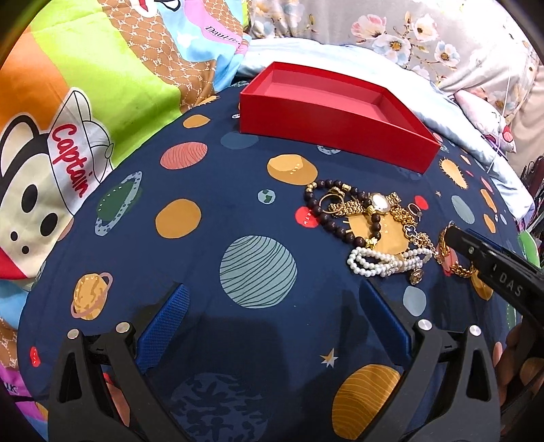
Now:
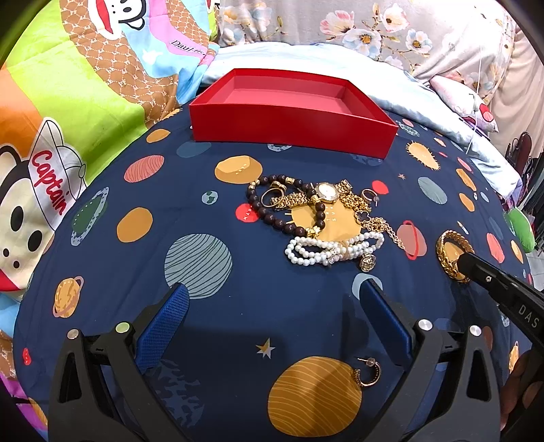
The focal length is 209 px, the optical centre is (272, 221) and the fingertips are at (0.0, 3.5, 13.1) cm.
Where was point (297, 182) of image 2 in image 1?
[353, 190]
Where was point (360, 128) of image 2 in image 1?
[405, 141]
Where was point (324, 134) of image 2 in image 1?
[374, 143]
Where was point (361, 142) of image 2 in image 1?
[405, 155]
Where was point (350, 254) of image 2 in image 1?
[404, 267]
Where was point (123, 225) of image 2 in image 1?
[164, 217]
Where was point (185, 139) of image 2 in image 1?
[228, 129]
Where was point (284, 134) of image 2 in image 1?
[333, 137]
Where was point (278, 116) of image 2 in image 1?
[328, 118]
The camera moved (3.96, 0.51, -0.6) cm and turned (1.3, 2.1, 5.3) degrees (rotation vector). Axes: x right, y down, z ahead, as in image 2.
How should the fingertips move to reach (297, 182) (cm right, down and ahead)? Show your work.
Match in image 1: (353, 190)
Lens distortion: too large to triangulate
Depth: about 17.8 cm
Right of the camera = (x - centre x) * depth / focal length = (297 - 272) * 17.8 / 209 = 2.1 cm
Down from the camera = (y - centre y) * depth / focal length = (182 - 221) * 17.8 / 209 = -3.3 cm
From the fingertips = (right, down, depth) - fingertips = (2.1, -3.3, 17.8) - (0.0, 3.5, 13.1) = (2.1, -6.8, 4.7) cm
Would the fingertips close on that exact spot? no
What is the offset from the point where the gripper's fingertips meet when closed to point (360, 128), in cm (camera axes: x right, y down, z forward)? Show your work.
Match in image 1: (405, 141)
Lens distortion: too large to triangulate
Depth: about 20.1 cm
Right of the camera: about 9.8 cm
Down from the camera: about -10.2 cm
From the fingertips = (right, down, depth) - fingertips = (9.8, -10.2, 20.1) - (0.0, 3.5, 13.1) = (9.8, -13.7, 7.0) cm
Would the fingertips close on that exact spot? no
